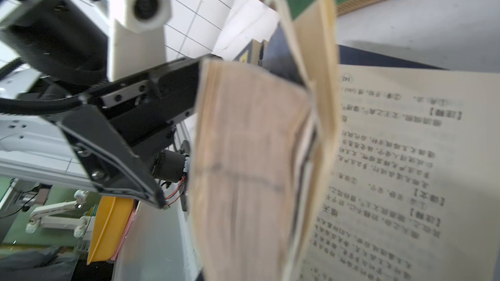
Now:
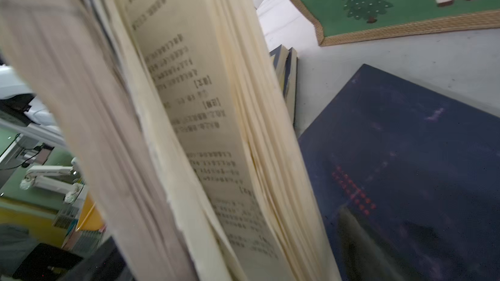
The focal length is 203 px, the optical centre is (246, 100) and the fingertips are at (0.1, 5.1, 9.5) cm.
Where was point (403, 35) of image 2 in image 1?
[361, 6]
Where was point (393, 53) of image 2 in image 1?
[355, 27]
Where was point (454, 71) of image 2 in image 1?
[410, 32]
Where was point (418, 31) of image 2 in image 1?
[374, 0]
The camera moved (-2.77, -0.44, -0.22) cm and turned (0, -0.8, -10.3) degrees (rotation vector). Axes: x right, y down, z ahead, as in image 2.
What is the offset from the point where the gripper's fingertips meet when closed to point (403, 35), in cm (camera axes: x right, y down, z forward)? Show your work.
Same point in image 1: (361, 6)
Lens distortion: small
Corrected for the turn = (361, 6) rotated by (0, 0.8, 10.3) degrees = (380, 28)
Disparity in x = 380 - 403 = -23 px
Pixels from centre = 380 - 246 = 134 px
Depth = (focal length * move right - pixels from centre * move ahead) / disparity = (203 * (-2.77) - 134 * (-0.22)) / (-23) = (-562.31 - (-29.48)) / (-23) = -532.83 / (-23) = 23.2 cm
Right of the camera: about 18.0 cm
Down from the camera: about -6.9 cm
From the fingertips = (right, down, depth) - fingertips = (18.0, -6.9, 23.2) - (0.1, 5.1, 9.5) = (17.9, -12.0, 13.7) cm
If I closed now, would that point be between the fingertips? no
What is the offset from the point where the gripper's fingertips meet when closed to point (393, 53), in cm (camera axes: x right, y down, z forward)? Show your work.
Same point in image 1: (355, 27)
Lens distortion: small
Corrected for the turn = (355, 27) rotated by (0, 0.8, 10.3) degrees = (370, 47)
Disparity in x = 370 - 393 = -23 px
Pixels from centre = 370 - 246 = 124 px
Depth = (focal length * move right - pixels from centre * move ahead) / disparity = (203 * (-2.77) - 124 * (-0.22)) / (-23) = (-562.31 - (-27.28)) / (-23) = -535.03 / (-23) = 23.3 cm
Right of the camera: about 16.9 cm
Down from the camera: about -5.0 cm
From the fingertips = (right, down, depth) - fingertips = (16.9, -5.0, 23.3) - (0.1, 5.1, 9.5) = (16.8, -10.1, 13.8) cm
If I closed now, would that point be between the fingertips? no
